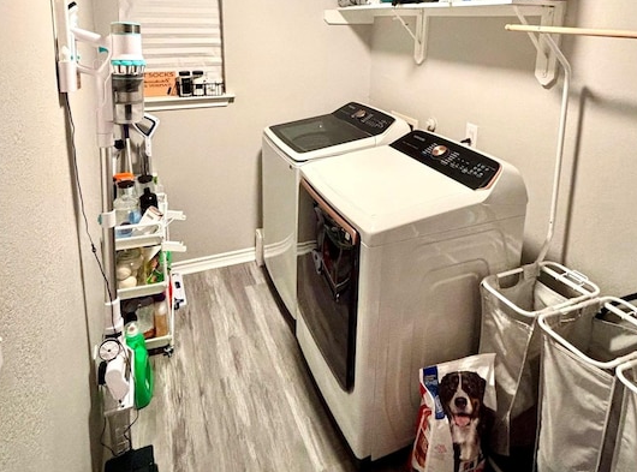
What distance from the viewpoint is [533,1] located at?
5.43ft

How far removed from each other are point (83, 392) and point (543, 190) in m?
1.67

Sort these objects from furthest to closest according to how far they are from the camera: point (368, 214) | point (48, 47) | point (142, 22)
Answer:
point (142, 22) > point (368, 214) > point (48, 47)

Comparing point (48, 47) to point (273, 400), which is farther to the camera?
point (273, 400)

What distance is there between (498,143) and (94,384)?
5.70ft

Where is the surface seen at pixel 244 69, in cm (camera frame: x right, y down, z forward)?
(-41, -92, 289)

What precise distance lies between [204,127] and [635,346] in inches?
89.9

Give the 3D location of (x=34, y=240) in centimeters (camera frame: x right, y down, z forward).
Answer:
(-50, 1, 93)

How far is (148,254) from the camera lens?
2272 mm

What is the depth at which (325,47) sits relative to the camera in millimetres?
3022

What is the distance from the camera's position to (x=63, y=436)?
1113mm

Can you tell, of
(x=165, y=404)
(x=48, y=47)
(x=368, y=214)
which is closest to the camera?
(x=48, y=47)

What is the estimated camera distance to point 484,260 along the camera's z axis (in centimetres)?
174

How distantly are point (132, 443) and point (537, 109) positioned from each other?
1.94 metres

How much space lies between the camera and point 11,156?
2.68ft

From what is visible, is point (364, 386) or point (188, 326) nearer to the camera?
point (364, 386)

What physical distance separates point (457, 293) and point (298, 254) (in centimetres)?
75

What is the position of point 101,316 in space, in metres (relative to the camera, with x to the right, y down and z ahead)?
(-0.81, 0.30, 1.96)

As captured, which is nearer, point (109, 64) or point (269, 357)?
point (109, 64)

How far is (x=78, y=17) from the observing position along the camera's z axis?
1.81 m

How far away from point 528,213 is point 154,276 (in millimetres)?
1578

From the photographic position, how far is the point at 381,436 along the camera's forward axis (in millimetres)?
1789

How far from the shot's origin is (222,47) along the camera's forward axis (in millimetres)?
2823
